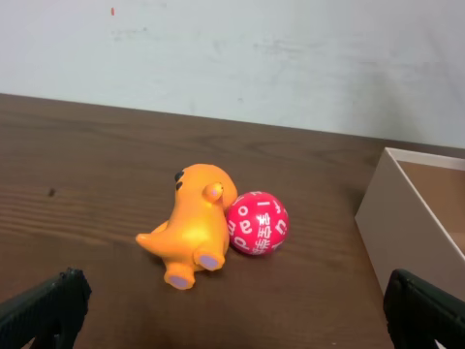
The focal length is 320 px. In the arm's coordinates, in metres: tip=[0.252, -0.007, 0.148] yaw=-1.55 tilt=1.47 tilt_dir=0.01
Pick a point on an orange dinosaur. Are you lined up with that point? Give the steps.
Orange dinosaur: at (188, 240)
Where the gripper would land if lowered vertically: below the image
Error right in the image ≈ -0.020 m
Error up in the image ≈ 0.124 m
Image right, in the arm's axes = (cos(yaw), sin(yaw)) = (cos(-1.55), sin(-1.55)) = (0.021, -1.000)
Image up, in the arm's axes = (-sin(yaw), cos(yaw)) = (1.000, 0.021)
Move = error right * image right + error up * image up = -0.020 * (0.021, -1.000) + 0.124 * (1.000, 0.021) = (0.124, 0.023) m
Goal = tip + move = (0.252, -0.007) + (0.124, 0.023) = (0.376, 0.016) m
Distance to move = sqrt(0.124^2 + 0.023^2) = 0.126 m
Lined up (within 0.02 m)? 0.126 >= 0.02, so no
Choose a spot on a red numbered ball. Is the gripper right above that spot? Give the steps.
Red numbered ball: at (258, 217)
Where the gripper would land if lowered vertically: below the image
Error right in the image ≈ 0.039 m
Error up in the image ≈ 0.163 m
Image right, in the arm's axes = (cos(yaw), sin(yaw)) = (cos(-1.55), sin(-1.55)) = (0.021, -1.000)
Image up, in the arm's axes = (-sin(yaw), cos(yaw)) = (1.000, 0.021)
Move = error right * image right + error up * image up = 0.039 * (0.021, -1.000) + 0.163 * (1.000, 0.021) = (0.164, -0.036) m
Goal = tip + move = (0.252, -0.007) + (0.164, -0.036) = (0.416, -0.043) m
Distance to move = sqrt(0.164^2 + (-0.036)^2) = 0.168 m
Lined up (within 0.02 m)? 0.168 >= 0.02, so no
